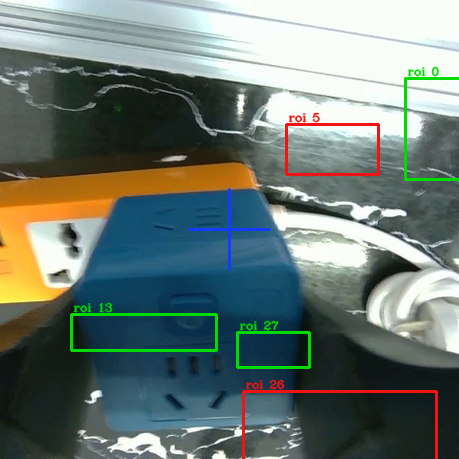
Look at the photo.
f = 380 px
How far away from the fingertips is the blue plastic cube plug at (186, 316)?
Approximately 1.9in.

